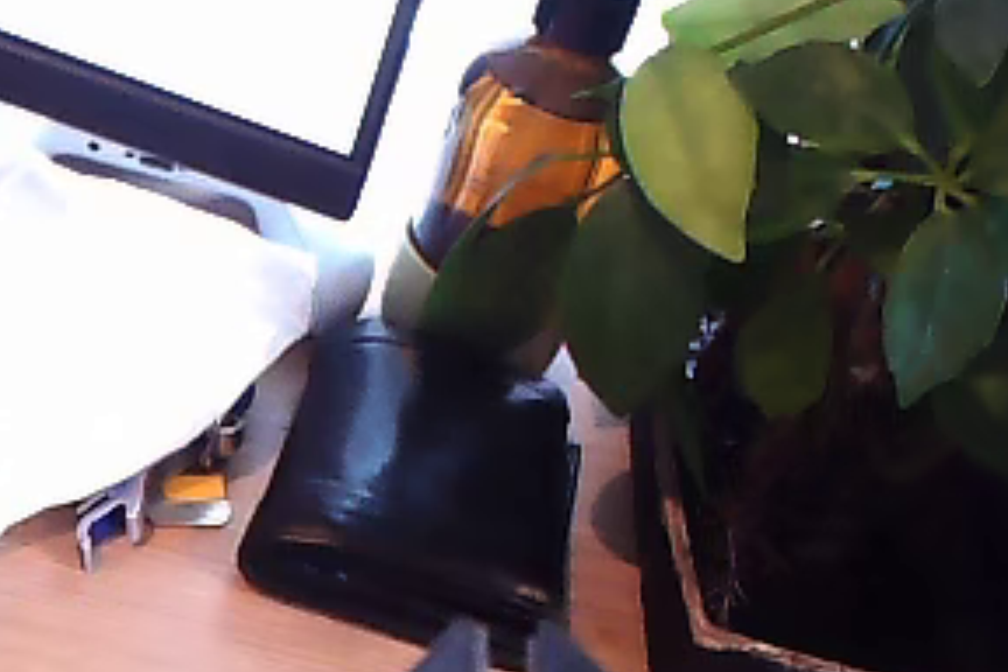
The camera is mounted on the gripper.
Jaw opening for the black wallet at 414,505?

It measures about 8.7 cm.

